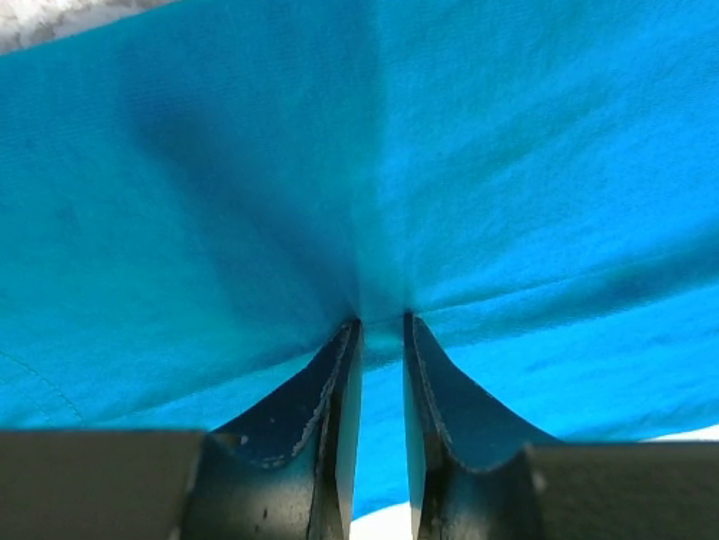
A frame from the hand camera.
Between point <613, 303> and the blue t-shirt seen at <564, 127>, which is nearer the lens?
The blue t-shirt seen at <564, 127>

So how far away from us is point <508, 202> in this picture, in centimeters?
Roughly 11.9 cm

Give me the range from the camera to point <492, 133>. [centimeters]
Roughly 10.5 cm

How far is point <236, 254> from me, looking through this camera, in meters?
Roughly 0.117 m

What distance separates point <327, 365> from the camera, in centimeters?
Roughly 10.9 cm

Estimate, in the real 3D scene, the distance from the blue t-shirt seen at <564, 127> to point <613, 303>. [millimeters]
Roughly 68 mm

